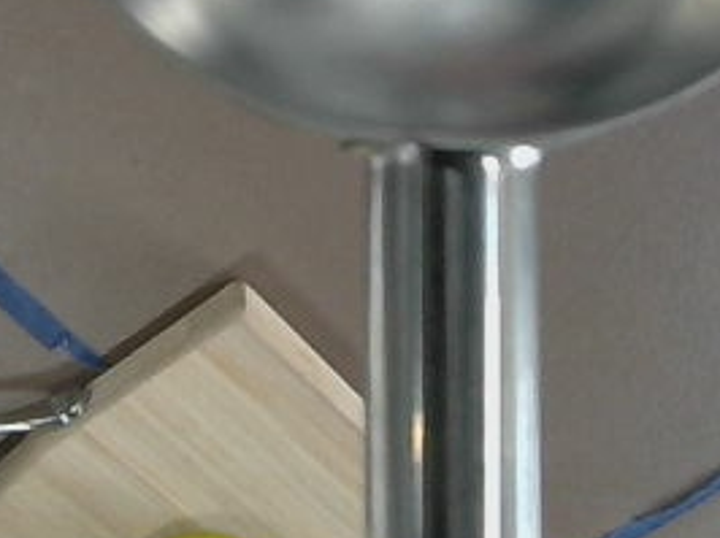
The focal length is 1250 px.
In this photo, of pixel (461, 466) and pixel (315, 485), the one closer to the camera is pixel (461, 466).
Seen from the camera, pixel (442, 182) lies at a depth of 11.4 centimeters.
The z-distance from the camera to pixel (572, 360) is 42.1 centimeters.
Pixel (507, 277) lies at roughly 11.4 centimeters from the camera.
